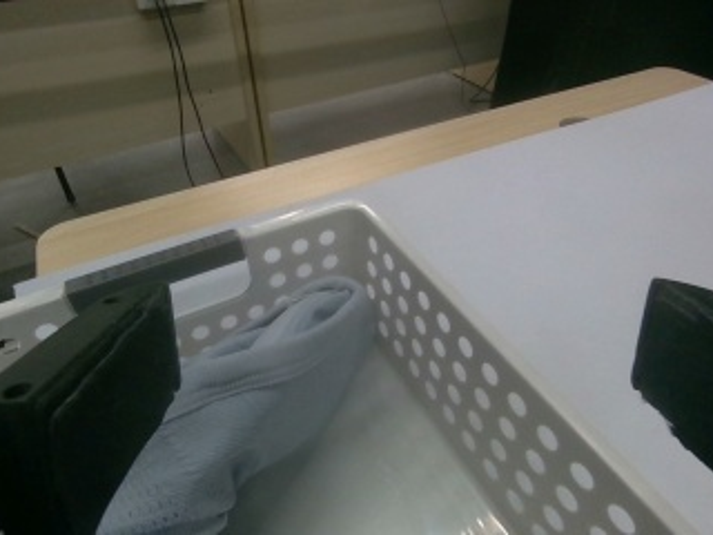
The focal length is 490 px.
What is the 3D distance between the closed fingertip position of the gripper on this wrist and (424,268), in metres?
0.096

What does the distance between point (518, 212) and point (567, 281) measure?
0.078 m

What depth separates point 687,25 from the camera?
1006 millimetres

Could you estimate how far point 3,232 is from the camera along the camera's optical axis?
1.413 metres

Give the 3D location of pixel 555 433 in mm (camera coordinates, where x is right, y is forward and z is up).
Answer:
(65, 158, -54)

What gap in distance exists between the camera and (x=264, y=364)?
0.161 m

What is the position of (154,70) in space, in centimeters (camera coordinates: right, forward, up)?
(-52.3, 124.5, 51.1)

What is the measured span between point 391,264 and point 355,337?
1.55 inches

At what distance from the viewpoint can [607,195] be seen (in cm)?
39.4

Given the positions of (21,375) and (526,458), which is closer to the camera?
(21,375)

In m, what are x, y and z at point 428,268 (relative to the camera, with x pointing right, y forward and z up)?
(0.031, 0.207, 0.000)

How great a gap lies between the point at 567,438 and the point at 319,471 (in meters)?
0.118

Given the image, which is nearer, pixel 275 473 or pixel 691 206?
pixel 275 473

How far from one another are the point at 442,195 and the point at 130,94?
3.764ft

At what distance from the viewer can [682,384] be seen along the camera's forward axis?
0.254ft

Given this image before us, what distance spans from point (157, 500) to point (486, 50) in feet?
6.171

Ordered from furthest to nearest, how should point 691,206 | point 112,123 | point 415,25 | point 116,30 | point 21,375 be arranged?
point 415,25
point 112,123
point 116,30
point 691,206
point 21,375

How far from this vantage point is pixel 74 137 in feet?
4.075

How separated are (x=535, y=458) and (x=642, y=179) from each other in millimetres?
330

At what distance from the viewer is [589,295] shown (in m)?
0.311

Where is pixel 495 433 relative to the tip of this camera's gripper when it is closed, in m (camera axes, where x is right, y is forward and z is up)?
(0.046, 0.078, -0.058)

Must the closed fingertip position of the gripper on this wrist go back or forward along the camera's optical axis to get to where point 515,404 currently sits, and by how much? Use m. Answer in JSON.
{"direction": "forward", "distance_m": 0.059}

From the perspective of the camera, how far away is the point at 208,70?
132.0cm

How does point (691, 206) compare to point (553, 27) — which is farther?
point (553, 27)

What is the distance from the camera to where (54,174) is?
163.2 centimetres

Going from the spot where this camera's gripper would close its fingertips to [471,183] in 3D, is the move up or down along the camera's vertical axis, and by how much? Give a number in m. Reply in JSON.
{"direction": "up", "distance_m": 0.078}

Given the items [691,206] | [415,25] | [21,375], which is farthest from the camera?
[415,25]
